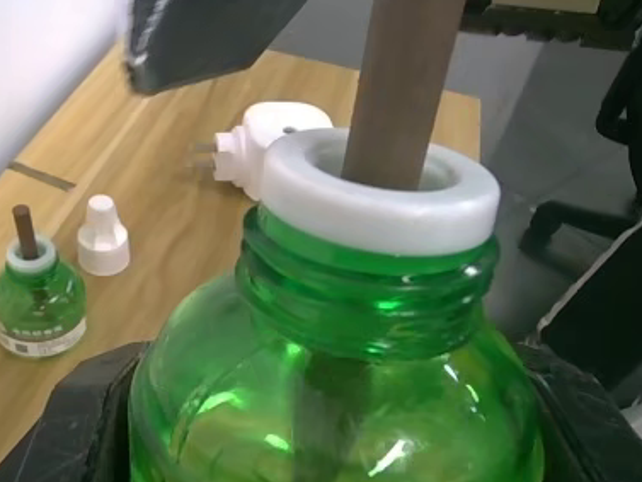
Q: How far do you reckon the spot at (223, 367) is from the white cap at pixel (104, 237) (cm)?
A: 31.9cm
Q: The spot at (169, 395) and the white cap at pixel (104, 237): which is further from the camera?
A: The white cap at pixel (104, 237) is the more distant one.
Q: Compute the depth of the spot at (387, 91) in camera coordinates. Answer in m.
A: It's 0.065m away.
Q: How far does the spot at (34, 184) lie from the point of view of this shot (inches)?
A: Looks like 16.8in.
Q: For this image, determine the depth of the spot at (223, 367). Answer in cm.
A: Close to 6.6cm.
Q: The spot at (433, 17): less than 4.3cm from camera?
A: no
